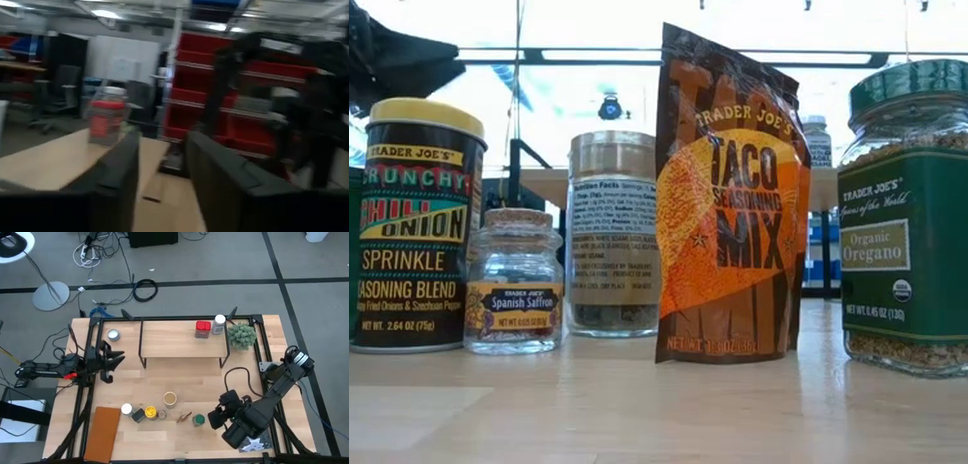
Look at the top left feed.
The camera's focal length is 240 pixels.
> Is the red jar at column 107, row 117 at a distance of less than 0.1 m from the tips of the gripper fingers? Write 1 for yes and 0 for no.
0
